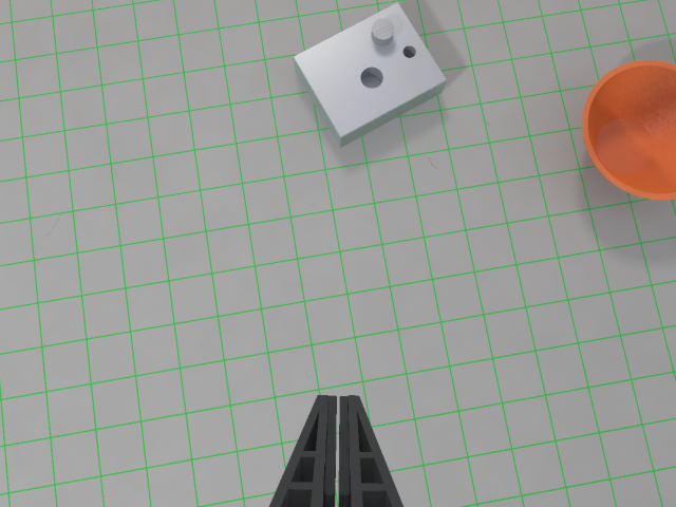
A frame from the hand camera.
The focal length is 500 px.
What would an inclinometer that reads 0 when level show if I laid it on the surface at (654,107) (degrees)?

54

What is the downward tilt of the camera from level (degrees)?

82

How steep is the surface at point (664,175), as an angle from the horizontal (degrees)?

54

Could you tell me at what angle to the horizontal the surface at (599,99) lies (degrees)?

57

